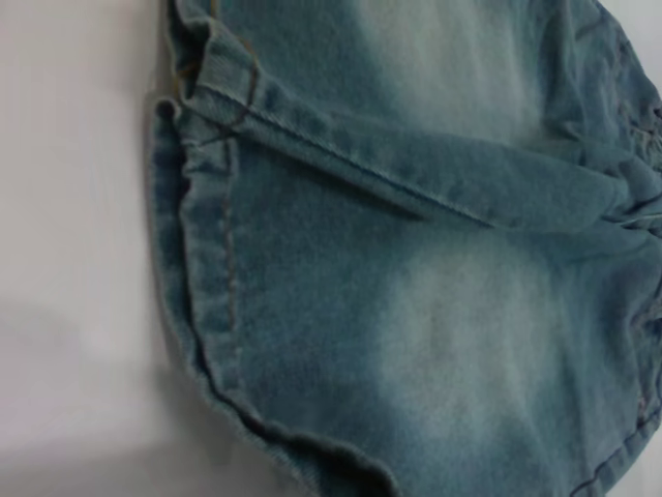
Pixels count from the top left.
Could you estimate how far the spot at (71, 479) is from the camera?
15.4 centimetres
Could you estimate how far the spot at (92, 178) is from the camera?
16.4 centimetres
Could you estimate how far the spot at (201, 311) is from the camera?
17.9 centimetres
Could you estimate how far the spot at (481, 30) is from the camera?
32.7 centimetres
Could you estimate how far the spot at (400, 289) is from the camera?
25.5 centimetres
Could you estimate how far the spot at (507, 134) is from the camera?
33.8 centimetres
